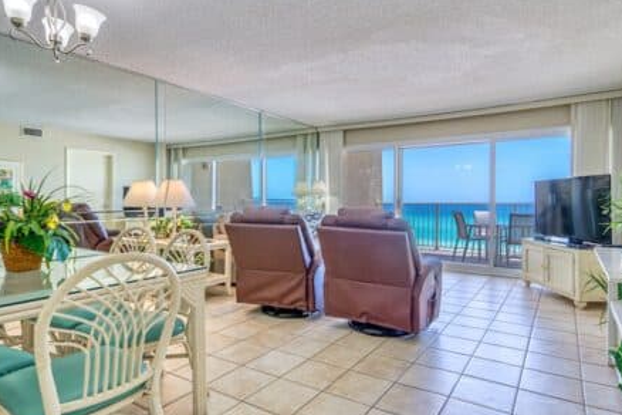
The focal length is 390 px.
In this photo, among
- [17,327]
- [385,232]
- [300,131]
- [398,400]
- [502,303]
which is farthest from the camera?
[300,131]

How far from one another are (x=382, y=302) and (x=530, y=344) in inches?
44.6

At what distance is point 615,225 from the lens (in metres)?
2.12

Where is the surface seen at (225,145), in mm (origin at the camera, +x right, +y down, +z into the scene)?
(-1400, -1019, 6468)

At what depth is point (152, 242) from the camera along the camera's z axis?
247cm

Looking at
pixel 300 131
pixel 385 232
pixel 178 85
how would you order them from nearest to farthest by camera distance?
pixel 385 232
pixel 178 85
pixel 300 131

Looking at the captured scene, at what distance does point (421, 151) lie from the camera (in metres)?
6.27

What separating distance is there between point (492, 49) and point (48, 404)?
144 inches

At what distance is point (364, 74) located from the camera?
4013mm

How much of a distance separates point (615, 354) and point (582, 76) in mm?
3145

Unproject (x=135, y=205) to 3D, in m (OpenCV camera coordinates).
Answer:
(-1.87, -0.02, 4.26)

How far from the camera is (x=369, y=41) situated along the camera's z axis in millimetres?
3189

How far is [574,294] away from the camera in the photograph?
3.73m

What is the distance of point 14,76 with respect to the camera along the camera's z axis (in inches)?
157

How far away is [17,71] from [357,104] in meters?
3.75

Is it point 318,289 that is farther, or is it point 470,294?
point 470,294

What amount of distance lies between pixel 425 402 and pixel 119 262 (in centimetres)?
168

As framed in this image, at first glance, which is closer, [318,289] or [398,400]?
[398,400]

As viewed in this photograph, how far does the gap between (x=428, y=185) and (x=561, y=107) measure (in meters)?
2.30

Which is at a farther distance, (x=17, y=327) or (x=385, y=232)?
(x=17, y=327)

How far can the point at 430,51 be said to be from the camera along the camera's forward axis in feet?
11.0

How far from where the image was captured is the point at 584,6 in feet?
8.25

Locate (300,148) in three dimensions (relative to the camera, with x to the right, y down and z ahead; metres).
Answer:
(-0.18, -1.07, 7.05)
